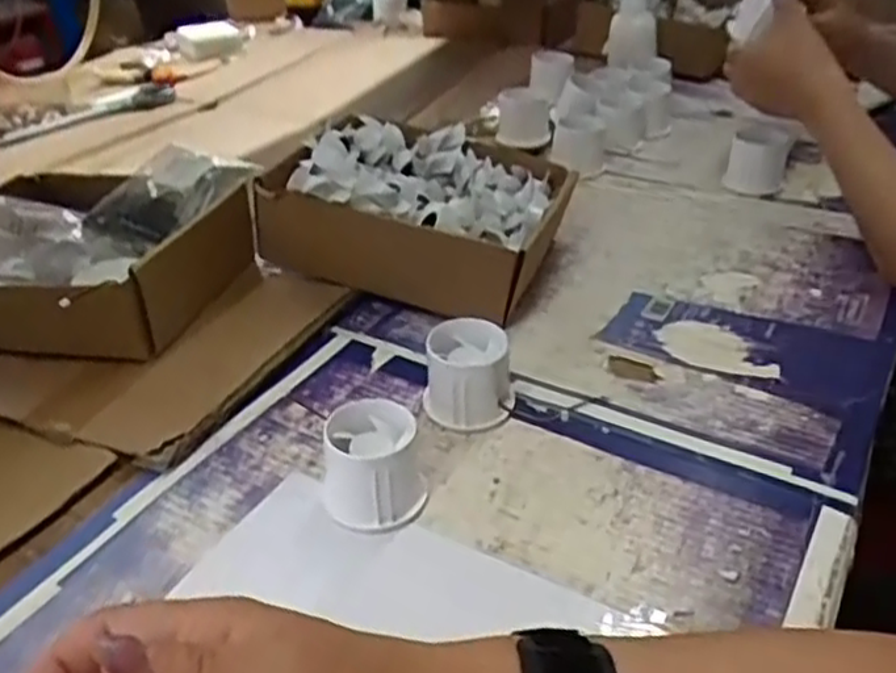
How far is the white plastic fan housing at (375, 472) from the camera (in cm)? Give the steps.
Endpoints: (375, 397), (375, 531)
Actual span ≈ 7.4 cm
Span in the image = 531 − 397 = 134 px
Focal length ≈ 830 px
Depth = focal length × actual span ÷ span in the image = 830 × 7.4 ÷ 134 = 45.8 cm
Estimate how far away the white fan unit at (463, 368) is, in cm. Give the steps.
Endpoints: (466, 317), (466, 432)
Actual span ≈ 7.2 cm
Span in the image = 432 − 317 = 115 px
Depth = focal length × actual span ÷ span in the image = 830 × 7.2 ÷ 115 = 52.0 cm
